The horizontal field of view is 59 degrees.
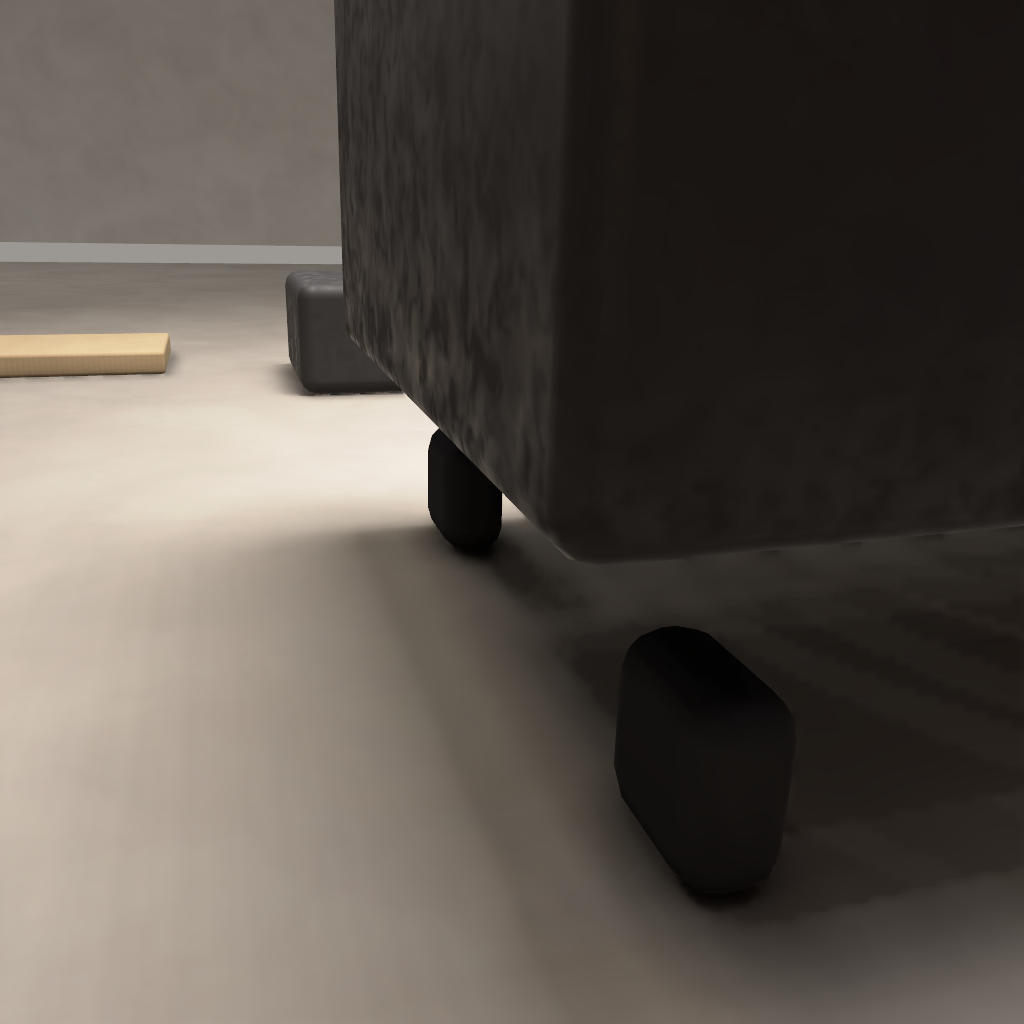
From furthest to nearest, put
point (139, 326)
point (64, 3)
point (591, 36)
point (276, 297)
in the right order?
point (64, 3) > point (276, 297) > point (139, 326) > point (591, 36)

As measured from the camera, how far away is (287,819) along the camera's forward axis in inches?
22.96

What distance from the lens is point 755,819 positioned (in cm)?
49.3

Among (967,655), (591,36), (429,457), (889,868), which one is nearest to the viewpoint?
(591,36)

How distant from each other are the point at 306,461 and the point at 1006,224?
110.4cm

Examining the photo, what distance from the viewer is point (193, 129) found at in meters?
6.79

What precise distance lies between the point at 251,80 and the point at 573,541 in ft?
24.42

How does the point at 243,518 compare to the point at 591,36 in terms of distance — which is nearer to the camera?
the point at 591,36

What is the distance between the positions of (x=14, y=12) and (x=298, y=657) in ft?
23.84

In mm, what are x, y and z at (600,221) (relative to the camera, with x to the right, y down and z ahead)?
(34, -112, 353)

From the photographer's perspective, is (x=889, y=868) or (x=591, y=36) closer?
(x=591, y=36)

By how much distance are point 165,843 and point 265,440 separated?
39.17 inches

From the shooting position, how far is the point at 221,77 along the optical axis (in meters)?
6.74

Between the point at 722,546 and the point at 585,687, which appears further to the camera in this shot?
the point at 585,687

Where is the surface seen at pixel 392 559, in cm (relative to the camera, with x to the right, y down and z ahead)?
(-13.2, 5.2, 100.8)

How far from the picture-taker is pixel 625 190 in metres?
0.35

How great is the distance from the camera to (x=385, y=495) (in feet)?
4.02

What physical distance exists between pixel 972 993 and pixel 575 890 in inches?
8.29

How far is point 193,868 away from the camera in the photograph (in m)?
0.54

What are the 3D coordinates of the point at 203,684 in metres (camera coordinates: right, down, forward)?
(-0.250, 0.140, 0.741)

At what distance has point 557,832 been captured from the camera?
578mm

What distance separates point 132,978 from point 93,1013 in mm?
24

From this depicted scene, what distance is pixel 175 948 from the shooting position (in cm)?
48.1
